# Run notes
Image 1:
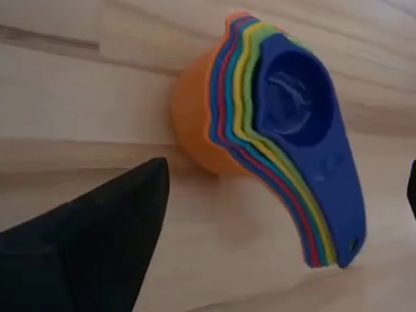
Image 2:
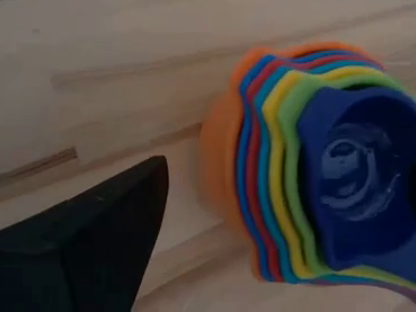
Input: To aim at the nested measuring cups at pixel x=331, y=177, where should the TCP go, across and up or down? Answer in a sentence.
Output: Depth aside, aligning with the nested measuring cups at pixel x=331, y=177 needs a move of 14 millimeters right and 6 millimeters down.
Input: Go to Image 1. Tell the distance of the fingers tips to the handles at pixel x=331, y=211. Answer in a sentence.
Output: The distance separating the handles at pixel x=331, y=211 from the fingertips is 91 millimeters.
